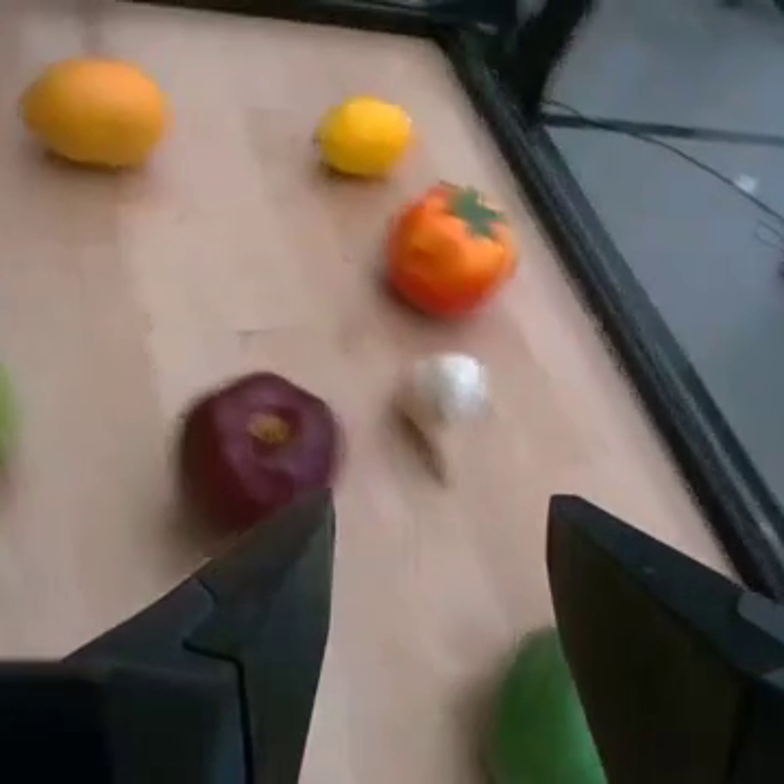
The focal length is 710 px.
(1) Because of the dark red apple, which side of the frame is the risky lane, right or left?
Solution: left
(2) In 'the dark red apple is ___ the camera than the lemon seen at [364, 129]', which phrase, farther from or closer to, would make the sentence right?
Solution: closer to
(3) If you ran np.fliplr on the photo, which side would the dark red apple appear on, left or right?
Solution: right
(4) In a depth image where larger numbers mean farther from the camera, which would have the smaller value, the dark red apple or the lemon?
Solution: the dark red apple
